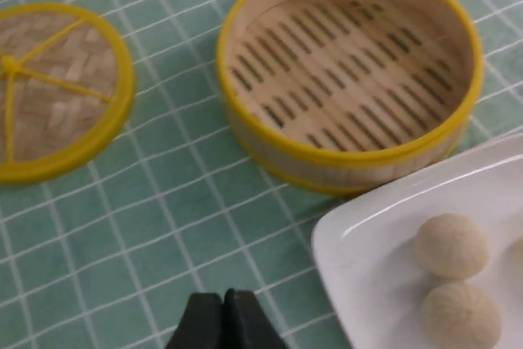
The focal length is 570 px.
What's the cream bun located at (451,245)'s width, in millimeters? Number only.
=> 51
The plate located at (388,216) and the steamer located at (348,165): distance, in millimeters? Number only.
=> 61
